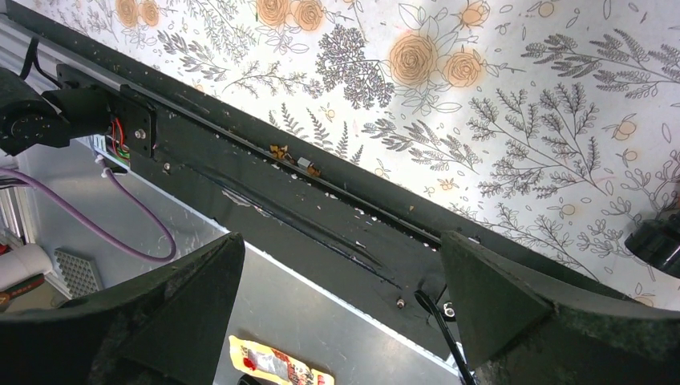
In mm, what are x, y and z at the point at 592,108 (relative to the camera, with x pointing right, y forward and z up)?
(176, 243, 62)

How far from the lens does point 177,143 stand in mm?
449

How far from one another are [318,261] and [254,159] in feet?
0.456

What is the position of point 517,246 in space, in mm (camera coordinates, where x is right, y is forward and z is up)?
(155, 306, -45)

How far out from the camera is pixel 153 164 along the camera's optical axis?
0.482m

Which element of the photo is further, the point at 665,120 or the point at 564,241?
the point at 564,241

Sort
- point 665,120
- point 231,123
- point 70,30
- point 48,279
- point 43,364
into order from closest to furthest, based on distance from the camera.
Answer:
point 43,364
point 665,120
point 231,123
point 70,30
point 48,279

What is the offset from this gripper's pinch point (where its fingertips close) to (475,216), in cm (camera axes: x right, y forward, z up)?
(11.8, 15.8, 0.1)

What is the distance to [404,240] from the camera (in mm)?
346

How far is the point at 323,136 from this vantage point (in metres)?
0.349

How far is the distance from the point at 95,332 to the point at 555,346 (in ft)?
0.286

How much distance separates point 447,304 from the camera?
34.0 centimetres

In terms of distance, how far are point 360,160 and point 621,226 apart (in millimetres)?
217

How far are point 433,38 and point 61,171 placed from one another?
68.0cm

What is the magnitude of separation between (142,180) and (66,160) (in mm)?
207

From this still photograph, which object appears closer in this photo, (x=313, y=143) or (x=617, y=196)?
(x=617, y=196)

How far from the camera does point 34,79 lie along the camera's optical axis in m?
0.549

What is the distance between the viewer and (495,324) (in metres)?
0.096

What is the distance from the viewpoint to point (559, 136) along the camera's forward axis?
25.8 cm

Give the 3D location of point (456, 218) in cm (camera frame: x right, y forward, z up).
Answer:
(10.7, 32.8, -2.1)

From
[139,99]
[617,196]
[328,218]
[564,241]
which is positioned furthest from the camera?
[139,99]

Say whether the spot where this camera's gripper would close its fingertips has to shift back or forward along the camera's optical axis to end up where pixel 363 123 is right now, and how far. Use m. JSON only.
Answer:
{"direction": "forward", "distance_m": 0.176}

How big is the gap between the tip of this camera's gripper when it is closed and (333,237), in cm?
24.0

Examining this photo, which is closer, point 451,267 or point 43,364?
point 43,364

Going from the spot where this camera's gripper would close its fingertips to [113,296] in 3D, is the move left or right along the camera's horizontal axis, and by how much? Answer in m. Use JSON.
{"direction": "left", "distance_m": 0.053}

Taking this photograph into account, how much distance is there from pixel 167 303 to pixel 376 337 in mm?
358

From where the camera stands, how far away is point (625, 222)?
0.843ft
